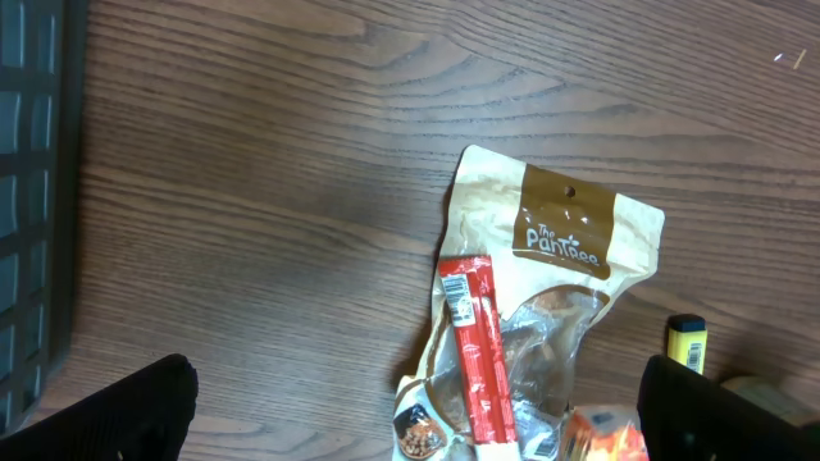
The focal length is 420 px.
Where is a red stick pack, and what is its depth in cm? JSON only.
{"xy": [473, 339], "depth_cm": 26.4}
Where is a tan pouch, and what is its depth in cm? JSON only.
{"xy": [563, 256], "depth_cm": 26.7}
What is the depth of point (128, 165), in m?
0.250
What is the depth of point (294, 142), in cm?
25.8
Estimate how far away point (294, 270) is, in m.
0.277
